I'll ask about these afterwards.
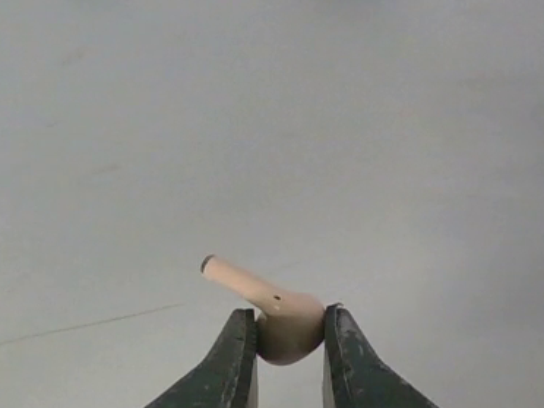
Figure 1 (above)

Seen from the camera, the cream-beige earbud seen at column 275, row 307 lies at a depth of 13.5 centimetres.
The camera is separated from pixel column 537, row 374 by 41.4 centimetres.
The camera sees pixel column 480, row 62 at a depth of 36.1 centimetres.
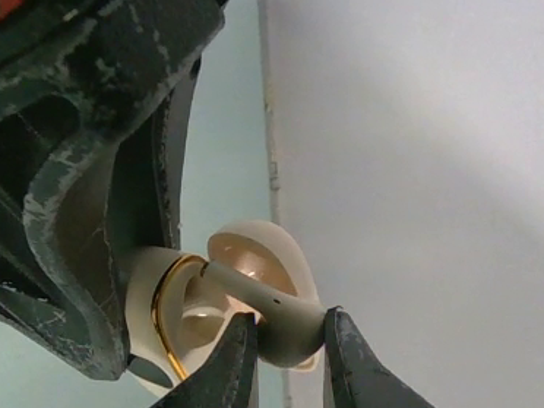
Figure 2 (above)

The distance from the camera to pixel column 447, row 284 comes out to 59.8 centimetres.
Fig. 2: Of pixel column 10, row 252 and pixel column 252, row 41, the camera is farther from pixel column 252, row 41.
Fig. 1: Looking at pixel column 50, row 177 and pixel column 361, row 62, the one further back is pixel column 361, row 62.
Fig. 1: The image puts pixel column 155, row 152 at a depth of 29.5 centimetres.
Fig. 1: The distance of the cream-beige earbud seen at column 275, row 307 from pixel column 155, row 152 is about 17.5 centimetres.
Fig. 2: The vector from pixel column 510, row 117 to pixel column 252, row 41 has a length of 25.4 centimetres.
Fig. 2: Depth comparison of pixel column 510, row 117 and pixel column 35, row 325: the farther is pixel column 510, row 117.
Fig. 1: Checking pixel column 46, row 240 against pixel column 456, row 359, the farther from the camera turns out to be pixel column 456, row 359.
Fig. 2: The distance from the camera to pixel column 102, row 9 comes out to 6.4 centimetres.
